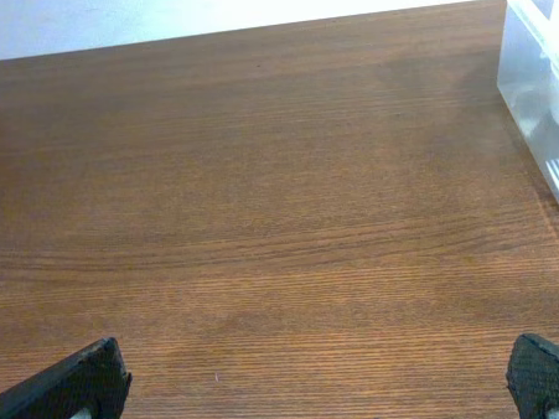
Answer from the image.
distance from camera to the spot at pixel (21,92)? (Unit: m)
0.560 m

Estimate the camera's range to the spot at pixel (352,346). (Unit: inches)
9.0 in

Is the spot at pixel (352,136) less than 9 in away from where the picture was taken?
no

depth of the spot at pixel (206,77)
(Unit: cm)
49.8 cm

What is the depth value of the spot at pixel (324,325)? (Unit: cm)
24.3 cm

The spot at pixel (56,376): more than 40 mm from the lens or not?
yes

